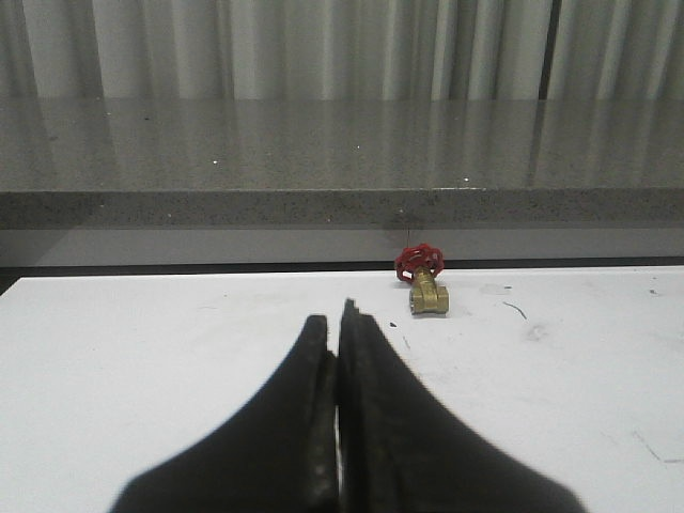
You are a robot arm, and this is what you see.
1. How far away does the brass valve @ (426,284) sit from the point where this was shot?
50.7 centimeters
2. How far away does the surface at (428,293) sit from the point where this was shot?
49.5 centimeters
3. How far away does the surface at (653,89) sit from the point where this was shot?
116.7 centimeters
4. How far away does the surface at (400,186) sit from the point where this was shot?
56.2 centimeters
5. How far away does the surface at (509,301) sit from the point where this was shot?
52.6 centimeters
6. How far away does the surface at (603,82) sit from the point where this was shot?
115.4 centimeters
